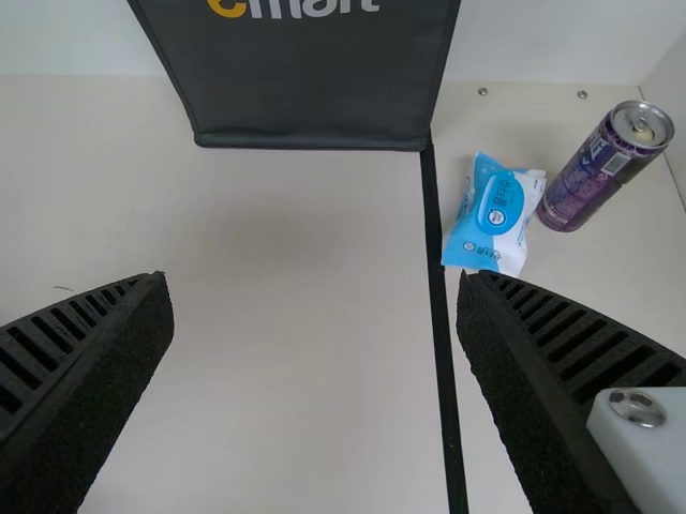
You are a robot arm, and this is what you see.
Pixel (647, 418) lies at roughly 6 cm from the camera.
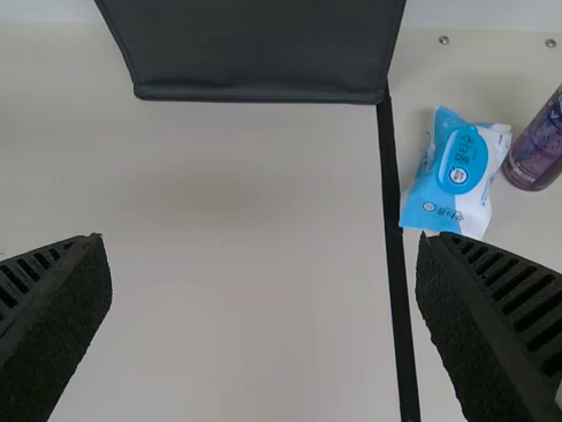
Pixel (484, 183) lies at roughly 43 cm from the camera.
